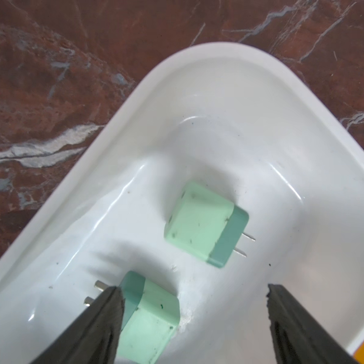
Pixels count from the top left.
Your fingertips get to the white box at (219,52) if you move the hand 0.01 m to the right, 0.09 m up and 0.04 m forward.
